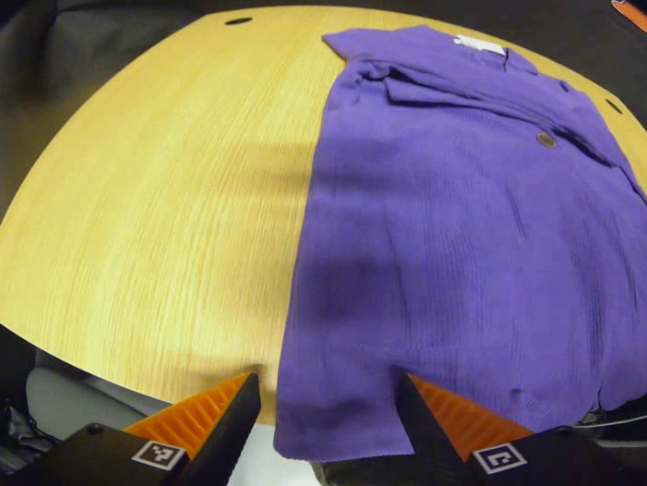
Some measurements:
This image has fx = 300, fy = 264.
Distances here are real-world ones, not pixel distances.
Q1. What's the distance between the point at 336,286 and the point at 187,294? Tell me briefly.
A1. About 0.097 m, straight-line.

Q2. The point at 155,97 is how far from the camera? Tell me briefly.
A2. Roughly 0.287 m.

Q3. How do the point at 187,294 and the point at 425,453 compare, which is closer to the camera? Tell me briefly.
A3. Should be the point at 425,453.

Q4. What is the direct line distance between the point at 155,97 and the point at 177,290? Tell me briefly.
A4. Around 0.293 m.

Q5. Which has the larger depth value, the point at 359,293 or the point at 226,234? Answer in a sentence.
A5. It's the point at 226,234.

